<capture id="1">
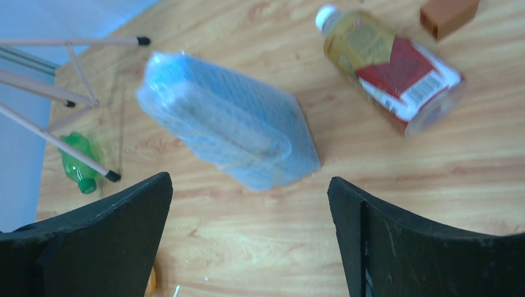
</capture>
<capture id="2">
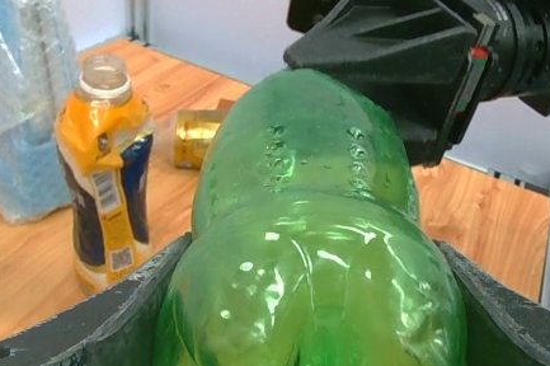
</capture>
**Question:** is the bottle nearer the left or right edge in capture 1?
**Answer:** Right

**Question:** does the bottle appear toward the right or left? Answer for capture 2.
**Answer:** Left

